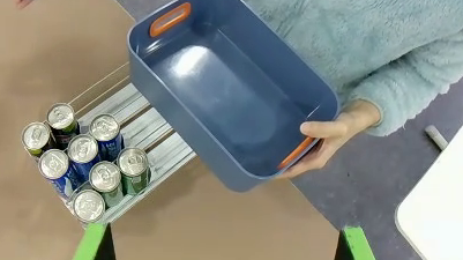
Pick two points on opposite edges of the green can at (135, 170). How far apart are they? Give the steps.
Real span ≈ 4.8 cm
Edge pixels: (121, 174), (149, 167)
Span in pixels = √((149 − 121)² + (174 − 167)²) = 29 px
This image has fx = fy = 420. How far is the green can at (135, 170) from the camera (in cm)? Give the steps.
Distance = focal length × real span ÷ span in pixels = 420 × 4.8 ÷ 29 = 69.5 cm
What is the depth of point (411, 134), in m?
2.013
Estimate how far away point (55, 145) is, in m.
0.740
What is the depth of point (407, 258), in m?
1.727
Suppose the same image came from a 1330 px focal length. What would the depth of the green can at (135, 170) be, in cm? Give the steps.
Distance = focal length × real span ÷ span in pixels = 1330 × 4.8 ÷ 29 = 220.1 cm
